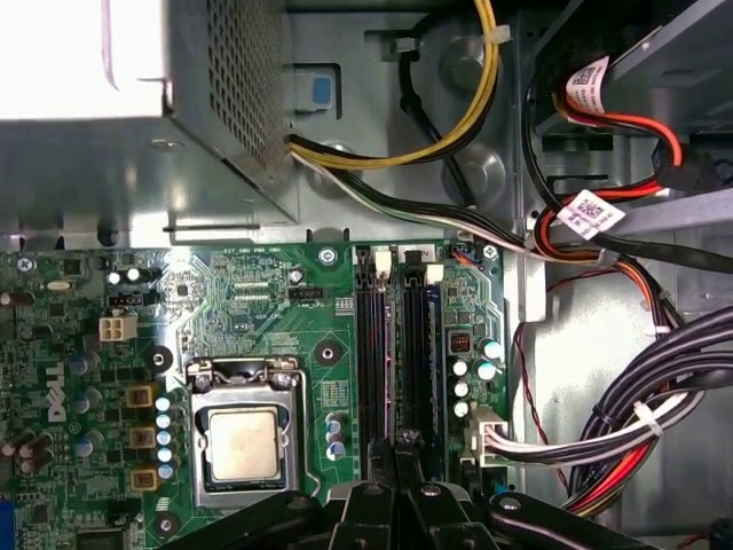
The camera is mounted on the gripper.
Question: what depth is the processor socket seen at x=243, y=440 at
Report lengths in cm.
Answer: about 19.9 cm

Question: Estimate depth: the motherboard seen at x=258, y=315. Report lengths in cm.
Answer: about 20.4 cm

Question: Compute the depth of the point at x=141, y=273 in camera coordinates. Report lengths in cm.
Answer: about 19.6 cm

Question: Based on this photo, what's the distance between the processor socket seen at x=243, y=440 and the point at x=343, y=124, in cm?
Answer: about 15.1 cm

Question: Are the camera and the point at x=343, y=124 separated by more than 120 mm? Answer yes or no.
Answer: yes

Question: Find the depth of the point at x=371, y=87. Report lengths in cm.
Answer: about 21.4 cm

